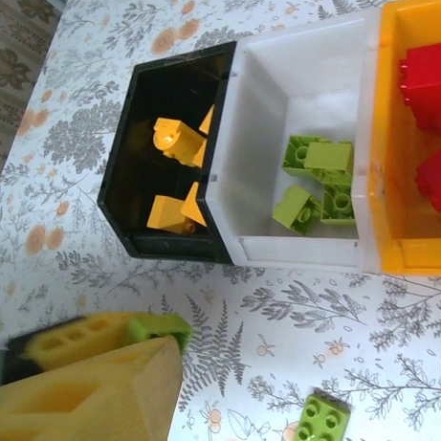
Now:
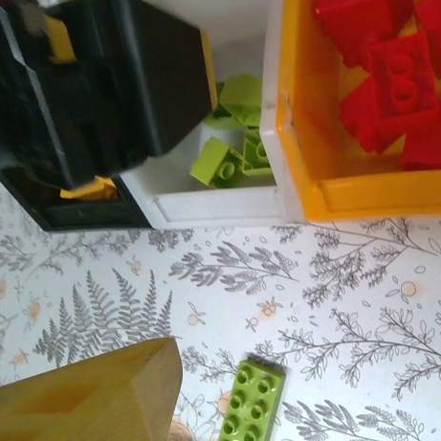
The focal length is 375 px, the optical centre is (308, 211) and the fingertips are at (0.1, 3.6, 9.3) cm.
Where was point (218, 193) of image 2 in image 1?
[301, 240]
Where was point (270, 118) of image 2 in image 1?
[361, 183]
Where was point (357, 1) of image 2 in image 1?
out of view
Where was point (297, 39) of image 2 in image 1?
[388, 115]
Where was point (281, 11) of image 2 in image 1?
[373, 87]
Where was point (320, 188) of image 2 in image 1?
[400, 247]
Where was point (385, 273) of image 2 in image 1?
out of view
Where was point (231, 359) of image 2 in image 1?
[298, 391]
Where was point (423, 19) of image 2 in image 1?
out of view
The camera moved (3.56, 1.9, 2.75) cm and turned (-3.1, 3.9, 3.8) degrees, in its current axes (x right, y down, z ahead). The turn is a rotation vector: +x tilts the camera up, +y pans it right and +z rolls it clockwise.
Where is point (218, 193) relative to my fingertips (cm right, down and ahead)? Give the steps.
In image 1: (301, 240)
Lens distortion: small
Without the rotation = (301, 240) rotated by (3.1, -3.9, -3.8) degrees = (277, 221)
Disparity in x = 277 - 218 = 59 px
Pixels from centre = 277 - 308 = -31 px
Depth = (focal length * move right - pixels from centre * move ahead) / disparity = (375 * 3.56 - (-31) * 2.75) / 59 = (1335 - (-85.25)) / 59 = 1420.25 / 59 = 24.1 cm
Right of the camera = (x - centre x) * depth / focal length = (218 - 308) * 24.1 / 375 = -5.8 cm
Down from the camera = (y - centre y) * depth / focal length = (193 - 211) * 24.1 / 375 = -1.2 cm
Offset = (right, down, depth) - fingertips = (-5.8, -1.2, 24.1) - (0.1, 3.6, 9.3) = (-5.9, -4.8, 14.8) cm
Between the fingers? no
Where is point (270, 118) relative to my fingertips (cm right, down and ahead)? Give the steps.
In image 1: (361, 183)
Lens distortion: small
Without the rotation = (361, 183) rotated by (3.1, -3.9, -3.8) degrees = (333, 160)
Disparity in x = 333 - 270 = 63 px
Pixels from centre = 333 - 308 = 25 px
Depth = (focal length * move right - pixels from centre * move ahead) / disparity = (375 * 3.56 - 25 * 2.75) / 63 = (1335 - 68.75) / 63 = 1266.25 / 63 = 20.1 cm
Right of the camera = (x - centre x) * depth / focal length = (270 - 308) * 20.1 / 375 = -2.0 cm
Down from the camera = (y - centre y) * depth / focal length = (118 - 211) * 20.1 / 375 = -5.0 cm
Offset = (right, down, depth) - fingertips = (-2.0, -5.0, 20.1) - (0.1, 3.6, 9.3) = (-2.1, -8.6, 10.8) cm
Between the fingers? no
